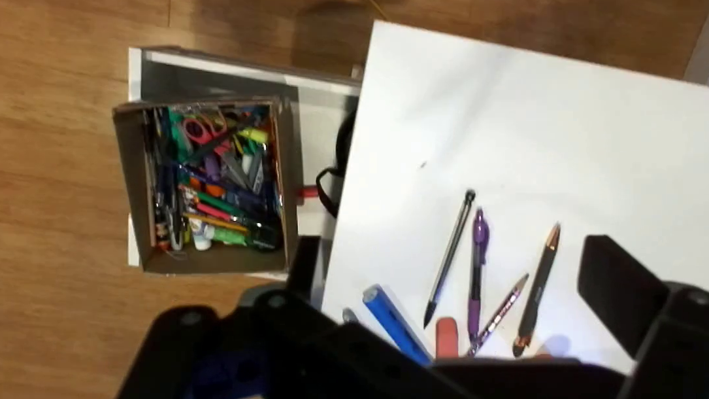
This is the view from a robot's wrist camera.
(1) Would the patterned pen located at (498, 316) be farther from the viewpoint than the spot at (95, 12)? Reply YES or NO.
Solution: NO.
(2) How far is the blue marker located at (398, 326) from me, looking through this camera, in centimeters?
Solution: 45
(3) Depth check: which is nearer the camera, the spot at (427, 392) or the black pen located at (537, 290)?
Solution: spot at (427, 392)
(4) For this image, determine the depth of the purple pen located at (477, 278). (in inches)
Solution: 17
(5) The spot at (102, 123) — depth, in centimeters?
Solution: 122
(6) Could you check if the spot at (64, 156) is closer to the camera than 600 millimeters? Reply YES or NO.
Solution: NO.
